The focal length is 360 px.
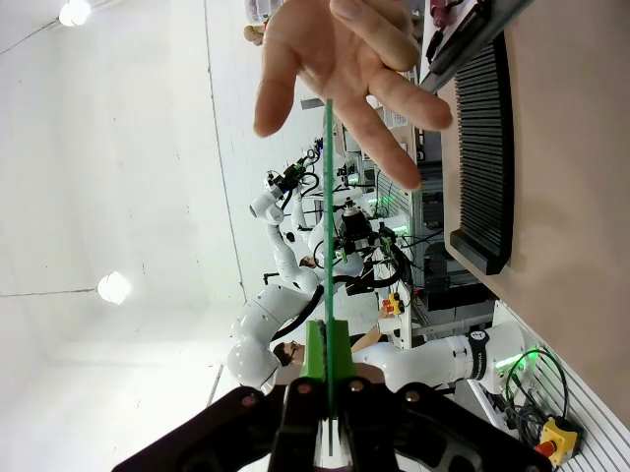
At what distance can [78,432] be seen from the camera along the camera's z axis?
2.843 meters

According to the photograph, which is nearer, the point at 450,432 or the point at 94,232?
the point at 450,432

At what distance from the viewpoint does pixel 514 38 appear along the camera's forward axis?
0.421 meters

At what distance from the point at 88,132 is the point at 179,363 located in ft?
12.425

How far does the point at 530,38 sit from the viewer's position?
381 millimetres

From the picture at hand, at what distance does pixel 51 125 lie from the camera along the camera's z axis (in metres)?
4.343

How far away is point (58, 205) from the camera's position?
4.656 meters

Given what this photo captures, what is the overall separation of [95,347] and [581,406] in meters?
5.536

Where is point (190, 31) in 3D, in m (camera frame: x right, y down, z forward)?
(-1.873, -3.152, 4.389)

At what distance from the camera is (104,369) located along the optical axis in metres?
3.925

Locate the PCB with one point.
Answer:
[327,226]

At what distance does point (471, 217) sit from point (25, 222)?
577.3 centimetres

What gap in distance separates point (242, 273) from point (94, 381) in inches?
113.82

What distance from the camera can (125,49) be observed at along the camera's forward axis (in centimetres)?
430.8

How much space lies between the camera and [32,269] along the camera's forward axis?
4160mm

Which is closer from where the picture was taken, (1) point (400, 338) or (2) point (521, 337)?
(2) point (521, 337)

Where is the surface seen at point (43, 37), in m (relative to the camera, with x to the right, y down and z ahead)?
(-4.424, -3.341, 3.767)
